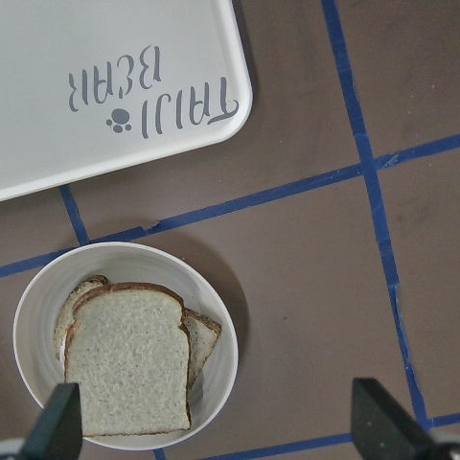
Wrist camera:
Which direction and how far sideways to align the fingertips with the bread at column 129, row 364?
Options: right 5.5 centimeters | left 5.5 centimeters
=> left 5.5 centimeters
Looking at this photo, what's the depth of the bread at column 129, row 364?
Options: 37.2 centimeters | 77.3 centimeters
=> 37.2 centimeters
